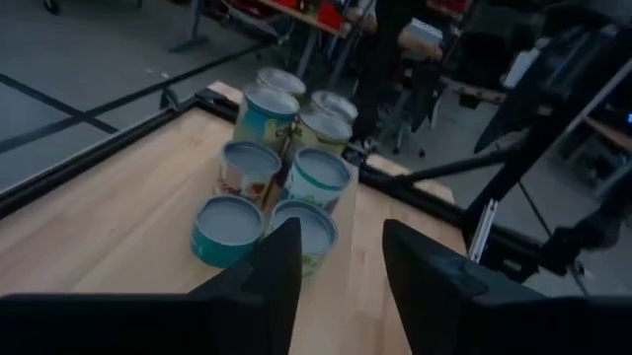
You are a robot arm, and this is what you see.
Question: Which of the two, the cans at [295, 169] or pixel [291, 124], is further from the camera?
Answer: pixel [291, 124]

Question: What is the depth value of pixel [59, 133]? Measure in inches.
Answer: ~66.9 inches

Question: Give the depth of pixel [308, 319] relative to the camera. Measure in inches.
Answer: ~10.7 inches

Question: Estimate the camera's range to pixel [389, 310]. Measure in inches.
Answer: ~19.9 inches

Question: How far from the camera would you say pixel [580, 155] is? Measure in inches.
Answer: ~174.7 inches

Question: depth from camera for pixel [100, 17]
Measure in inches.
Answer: ~116.6 inches

